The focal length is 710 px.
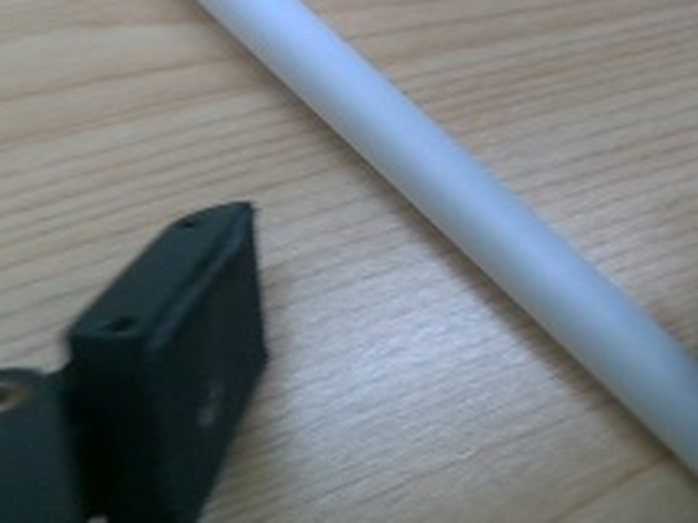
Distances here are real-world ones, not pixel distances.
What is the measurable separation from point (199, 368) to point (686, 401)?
5.8cm

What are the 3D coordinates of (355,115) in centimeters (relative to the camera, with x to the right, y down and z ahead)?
(0.1, -2.3, 11.2)

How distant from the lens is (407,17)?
0.427ft

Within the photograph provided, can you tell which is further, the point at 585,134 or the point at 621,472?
the point at 585,134

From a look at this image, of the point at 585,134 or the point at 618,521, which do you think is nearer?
the point at 618,521

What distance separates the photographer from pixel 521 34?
0.420ft

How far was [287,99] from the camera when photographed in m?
0.124

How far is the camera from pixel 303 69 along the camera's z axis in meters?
0.115

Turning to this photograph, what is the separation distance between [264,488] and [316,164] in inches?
2.04

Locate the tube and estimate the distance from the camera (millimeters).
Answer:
(485, 203), 104 millimeters

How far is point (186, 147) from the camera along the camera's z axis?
121 mm

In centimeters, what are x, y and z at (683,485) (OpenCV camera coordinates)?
(4.8, 3.3, 9.6)

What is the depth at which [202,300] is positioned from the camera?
0.076 m

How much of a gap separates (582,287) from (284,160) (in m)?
0.053

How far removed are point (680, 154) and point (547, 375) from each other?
48 mm

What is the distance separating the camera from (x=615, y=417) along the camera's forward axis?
101mm

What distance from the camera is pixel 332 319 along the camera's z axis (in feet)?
0.357
